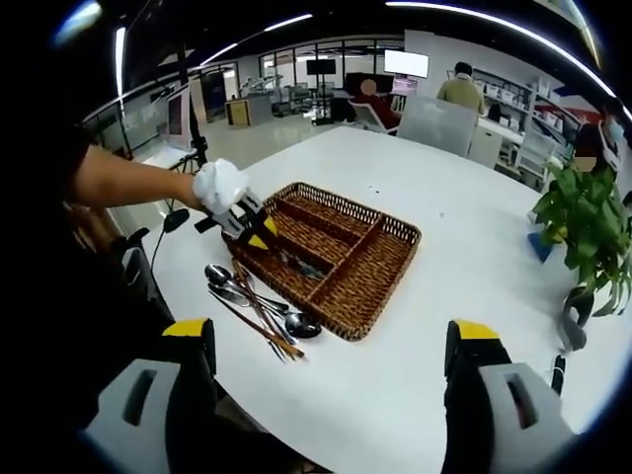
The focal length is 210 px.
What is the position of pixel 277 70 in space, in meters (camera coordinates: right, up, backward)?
(-1.588, 5.027, -5.010)

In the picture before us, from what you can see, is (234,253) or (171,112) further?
(171,112)

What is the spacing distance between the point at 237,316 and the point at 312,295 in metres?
0.15

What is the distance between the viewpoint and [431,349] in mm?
265

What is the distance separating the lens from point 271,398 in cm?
22.0

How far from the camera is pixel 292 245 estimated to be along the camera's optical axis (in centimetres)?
40.1

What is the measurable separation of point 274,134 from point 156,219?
2.74m

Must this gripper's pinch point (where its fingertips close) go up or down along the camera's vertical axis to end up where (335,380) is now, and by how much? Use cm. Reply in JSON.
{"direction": "down", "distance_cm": 16.1}

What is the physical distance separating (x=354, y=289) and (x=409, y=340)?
0.13 metres

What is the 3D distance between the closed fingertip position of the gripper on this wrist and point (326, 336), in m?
0.20

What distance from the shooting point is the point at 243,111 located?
4.17 metres

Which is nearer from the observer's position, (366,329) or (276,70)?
(366,329)

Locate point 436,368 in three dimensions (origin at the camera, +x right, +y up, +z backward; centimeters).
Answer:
(16.8, -21.4, -23.8)

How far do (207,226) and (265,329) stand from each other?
20.1 centimetres

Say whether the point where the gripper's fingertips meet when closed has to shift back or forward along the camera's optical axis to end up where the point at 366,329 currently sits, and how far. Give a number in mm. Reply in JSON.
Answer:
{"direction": "forward", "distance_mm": 145}

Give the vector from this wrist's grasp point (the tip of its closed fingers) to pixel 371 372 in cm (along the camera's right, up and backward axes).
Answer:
(5.2, -15.3, -12.2)

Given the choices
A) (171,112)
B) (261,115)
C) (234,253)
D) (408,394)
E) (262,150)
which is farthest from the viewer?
(261,115)

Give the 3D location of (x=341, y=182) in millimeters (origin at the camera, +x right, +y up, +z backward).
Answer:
(40, 151, -642)

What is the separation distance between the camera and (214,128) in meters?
4.93

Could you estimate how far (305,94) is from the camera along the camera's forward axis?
4968 millimetres

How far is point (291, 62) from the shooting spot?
4.75m

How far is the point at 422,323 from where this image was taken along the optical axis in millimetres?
302

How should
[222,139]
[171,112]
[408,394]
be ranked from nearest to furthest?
[408,394]
[171,112]
[222,139]

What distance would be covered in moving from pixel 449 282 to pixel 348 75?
537.0 cm

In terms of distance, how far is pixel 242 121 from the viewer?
14.470 ft

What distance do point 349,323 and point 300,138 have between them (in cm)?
360.7
